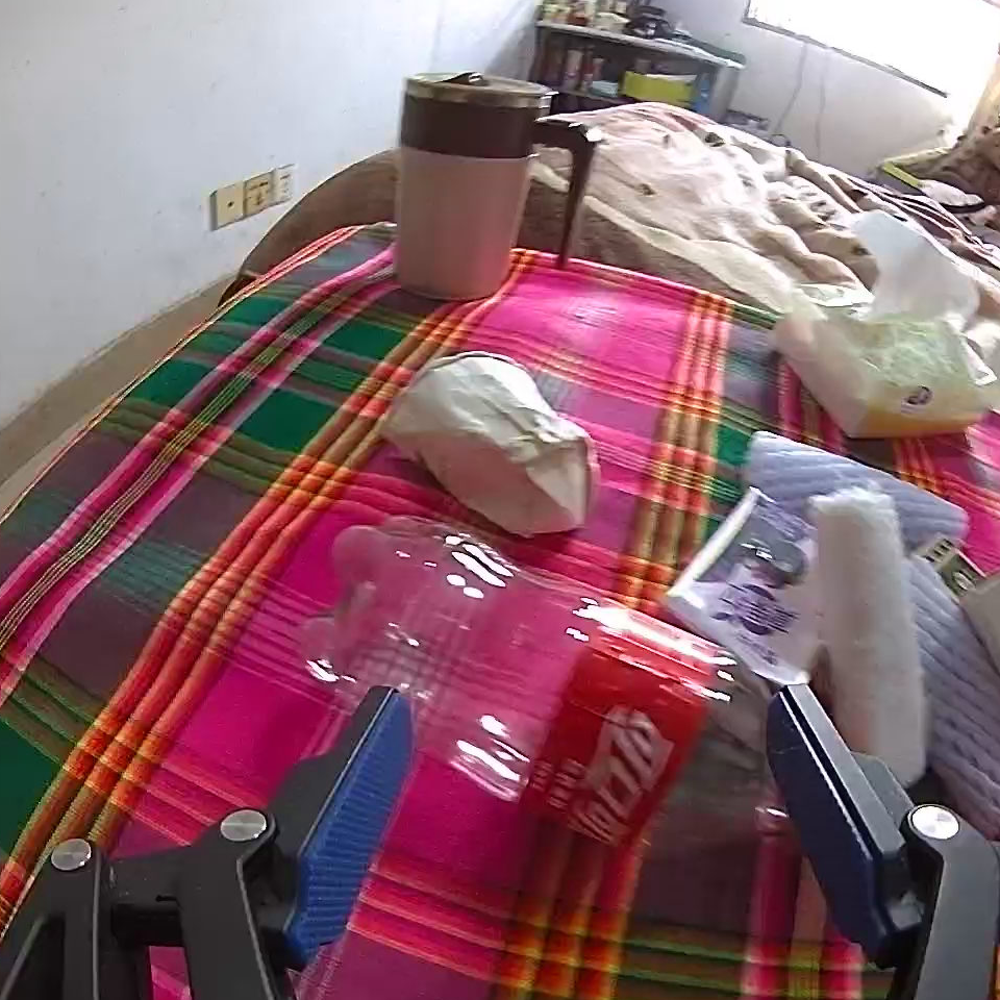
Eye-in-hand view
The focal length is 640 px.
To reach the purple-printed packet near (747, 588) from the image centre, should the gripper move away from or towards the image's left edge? Away from.
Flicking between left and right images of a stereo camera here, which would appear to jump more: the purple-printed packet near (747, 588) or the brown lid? The purple-printed packet.
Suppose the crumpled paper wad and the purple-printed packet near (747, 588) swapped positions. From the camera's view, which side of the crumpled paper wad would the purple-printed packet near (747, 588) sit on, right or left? Left.
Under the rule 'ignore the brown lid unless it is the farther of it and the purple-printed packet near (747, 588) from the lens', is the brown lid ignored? No.
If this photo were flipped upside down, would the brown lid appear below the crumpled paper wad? Yes.
